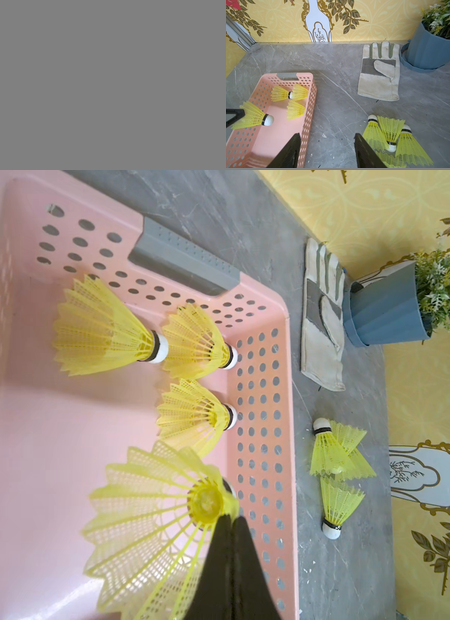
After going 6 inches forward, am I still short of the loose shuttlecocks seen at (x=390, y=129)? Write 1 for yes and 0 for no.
0
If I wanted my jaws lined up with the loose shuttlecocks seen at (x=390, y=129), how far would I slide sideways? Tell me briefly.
6.5 inches right, more or less.
